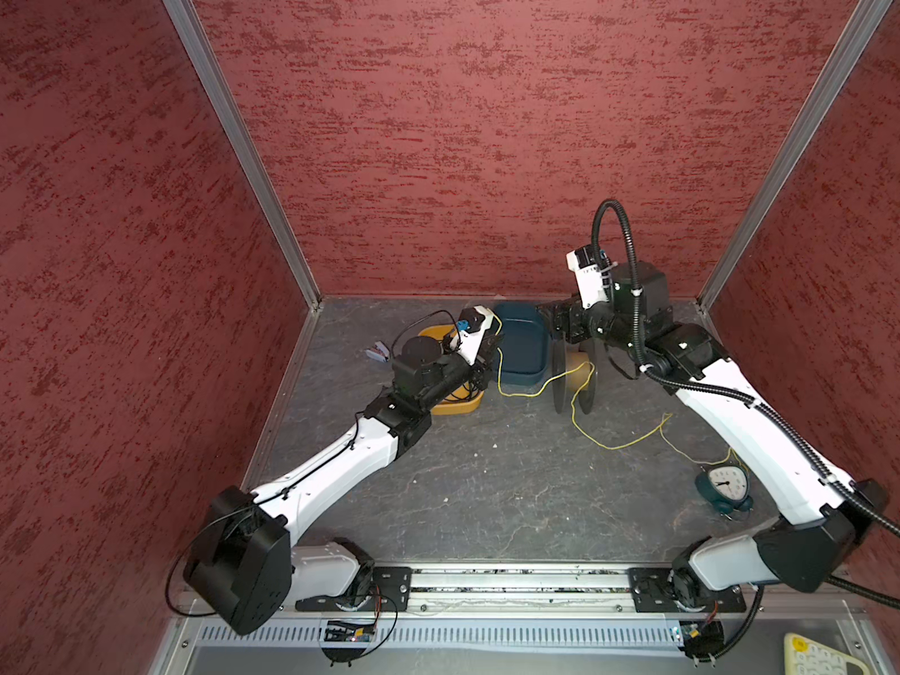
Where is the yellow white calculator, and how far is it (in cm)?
(805, 658), 67.7 cm
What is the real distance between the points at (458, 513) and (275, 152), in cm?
89.3
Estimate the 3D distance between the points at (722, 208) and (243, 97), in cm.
111.8
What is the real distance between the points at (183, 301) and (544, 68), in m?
0.80
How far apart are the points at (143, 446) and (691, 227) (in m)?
1.25
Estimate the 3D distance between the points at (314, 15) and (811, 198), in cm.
103.6
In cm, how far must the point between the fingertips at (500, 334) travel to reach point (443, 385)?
16.1
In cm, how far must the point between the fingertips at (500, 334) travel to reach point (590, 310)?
19.1
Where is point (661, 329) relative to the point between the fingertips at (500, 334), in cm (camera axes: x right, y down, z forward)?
20.6, -0.5, -21.8
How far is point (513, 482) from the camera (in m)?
0.89
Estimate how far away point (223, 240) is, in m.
0.86
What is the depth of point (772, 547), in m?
0.46
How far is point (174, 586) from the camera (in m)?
0.74
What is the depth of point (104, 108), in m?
0.60
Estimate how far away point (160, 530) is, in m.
0.70
